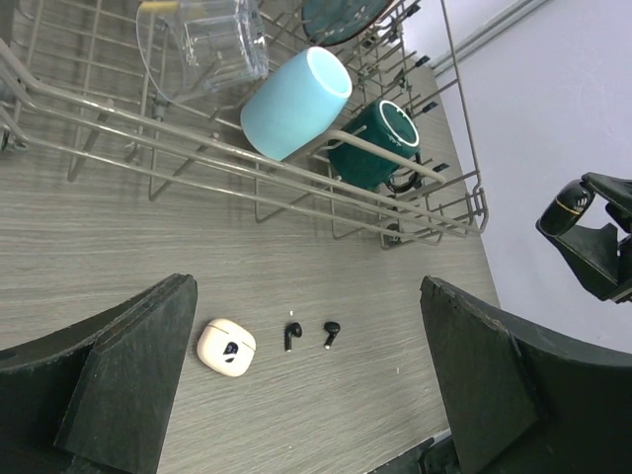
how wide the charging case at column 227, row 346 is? 5.1 centimeters wide.
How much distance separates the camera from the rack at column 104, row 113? Estimated at 20.4 centimeters.
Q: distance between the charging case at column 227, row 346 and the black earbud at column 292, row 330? It comes to 8.8 centimeters.
